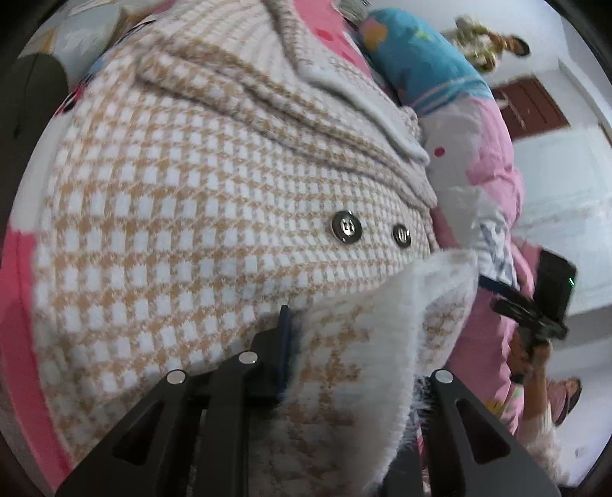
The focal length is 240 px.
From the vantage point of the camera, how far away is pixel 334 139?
0.561 feet

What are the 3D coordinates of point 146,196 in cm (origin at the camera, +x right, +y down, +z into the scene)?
(-7.1, -2.6, 8.6)

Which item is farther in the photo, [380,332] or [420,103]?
[420,103]

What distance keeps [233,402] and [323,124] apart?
0.175 meters

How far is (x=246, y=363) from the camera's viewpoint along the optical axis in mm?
76

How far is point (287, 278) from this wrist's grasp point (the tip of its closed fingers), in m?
0.024

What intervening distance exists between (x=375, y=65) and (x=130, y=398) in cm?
73.2

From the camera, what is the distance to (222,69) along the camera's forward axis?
101mm

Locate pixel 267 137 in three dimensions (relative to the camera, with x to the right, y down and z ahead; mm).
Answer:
(-26, -80, 143)

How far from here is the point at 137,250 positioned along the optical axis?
82 millimetres

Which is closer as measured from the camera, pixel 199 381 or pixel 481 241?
pixel 199 381

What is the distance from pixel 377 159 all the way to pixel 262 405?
0.209m

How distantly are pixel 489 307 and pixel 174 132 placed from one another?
0.438 meters

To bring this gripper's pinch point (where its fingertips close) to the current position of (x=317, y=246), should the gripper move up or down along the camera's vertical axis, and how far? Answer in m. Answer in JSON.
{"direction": "up", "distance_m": 0.041}

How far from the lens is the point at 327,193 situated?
0.172 m

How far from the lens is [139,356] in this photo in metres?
0.074

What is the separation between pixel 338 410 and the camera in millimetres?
62

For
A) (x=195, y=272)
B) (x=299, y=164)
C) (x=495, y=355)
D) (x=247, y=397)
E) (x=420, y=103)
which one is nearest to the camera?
(x=247, y=397)

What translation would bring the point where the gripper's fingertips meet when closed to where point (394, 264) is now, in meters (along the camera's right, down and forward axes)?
(0.081, -0.027, 0.074)

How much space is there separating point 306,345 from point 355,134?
0.165 metres

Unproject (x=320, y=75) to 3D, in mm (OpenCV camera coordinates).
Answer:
(13, -149, 153)

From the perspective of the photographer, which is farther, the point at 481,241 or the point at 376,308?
the point at 481,241

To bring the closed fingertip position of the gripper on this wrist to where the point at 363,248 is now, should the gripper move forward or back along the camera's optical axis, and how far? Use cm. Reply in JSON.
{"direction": "forward", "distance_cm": 5.1}

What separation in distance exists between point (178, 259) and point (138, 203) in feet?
0.105

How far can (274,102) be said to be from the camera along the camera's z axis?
0.133 meters

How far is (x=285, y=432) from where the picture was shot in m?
0.068

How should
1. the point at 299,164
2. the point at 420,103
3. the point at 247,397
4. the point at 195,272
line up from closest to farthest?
the point at 247,397 < the point at 195,272 < the point at 299,164 < the point at 420,103
